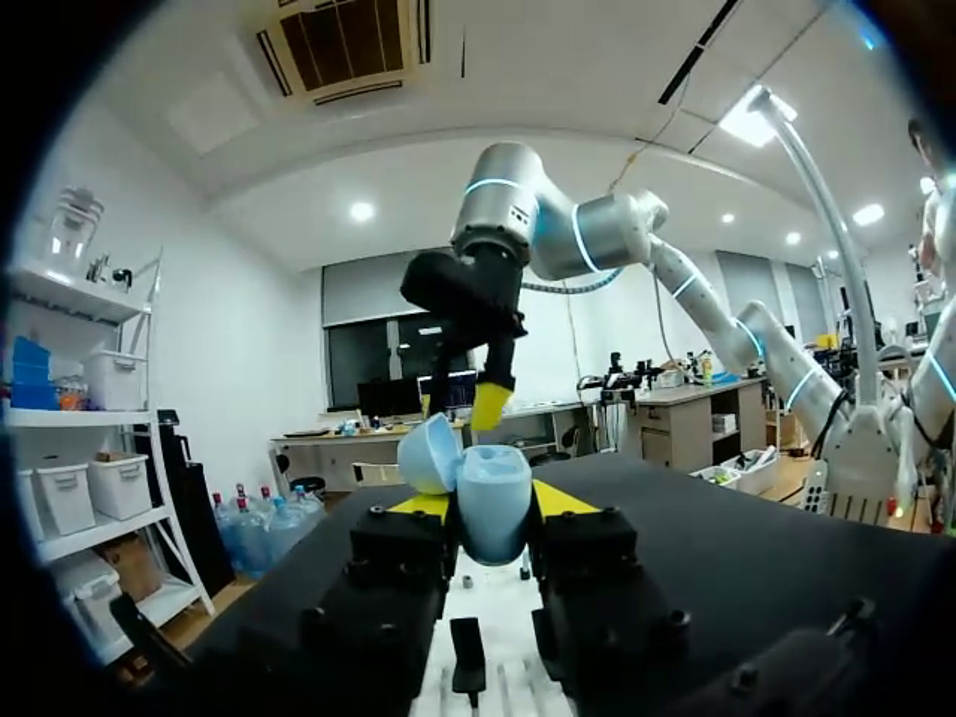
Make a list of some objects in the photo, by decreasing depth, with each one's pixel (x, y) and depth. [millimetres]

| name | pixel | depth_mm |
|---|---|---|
| black computer monitor | [396, 398] | 2702 |
| grey desk | [669, 427] | 1661 |
| white storage bin | [711, 474] | 1434 |
| plastic water bottle | [284, 531] | 1176 |

